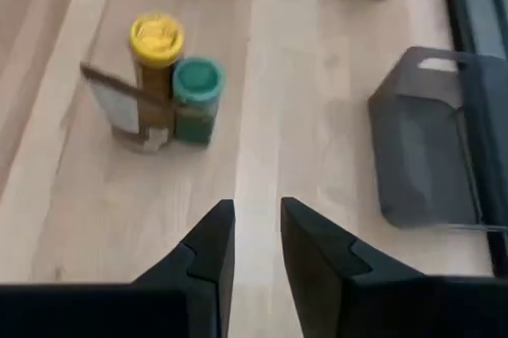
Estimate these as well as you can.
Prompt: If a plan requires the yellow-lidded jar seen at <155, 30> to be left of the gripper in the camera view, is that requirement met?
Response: yes

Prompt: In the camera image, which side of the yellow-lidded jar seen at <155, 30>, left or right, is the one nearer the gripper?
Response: right

